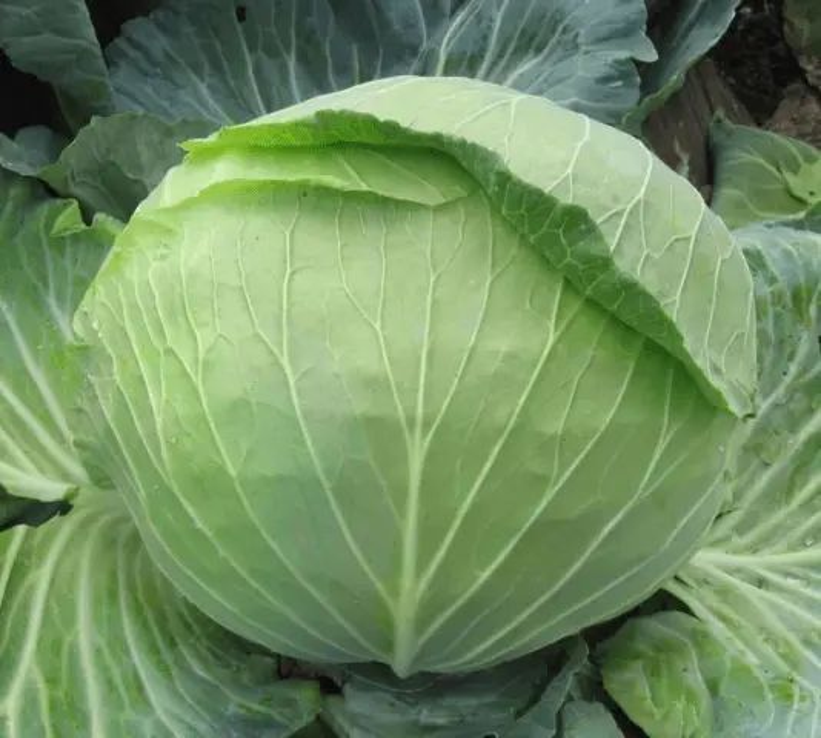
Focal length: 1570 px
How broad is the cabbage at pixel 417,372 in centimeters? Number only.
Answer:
22
